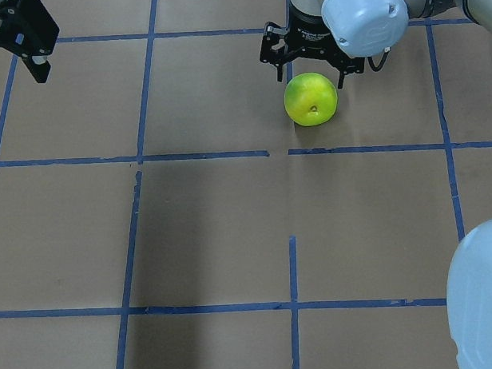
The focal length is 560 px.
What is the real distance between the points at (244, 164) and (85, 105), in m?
0.297
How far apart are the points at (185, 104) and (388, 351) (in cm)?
49.8
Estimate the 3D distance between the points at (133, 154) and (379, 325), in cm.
46.1
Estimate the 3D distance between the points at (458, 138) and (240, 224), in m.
0.366
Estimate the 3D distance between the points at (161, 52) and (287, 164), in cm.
31.2
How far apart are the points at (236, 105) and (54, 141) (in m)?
0.302
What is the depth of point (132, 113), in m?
0.932
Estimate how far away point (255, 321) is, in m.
0.777
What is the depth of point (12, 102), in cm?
95.0
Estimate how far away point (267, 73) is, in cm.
94.6
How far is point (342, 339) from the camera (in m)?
0.764
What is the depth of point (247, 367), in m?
0.754
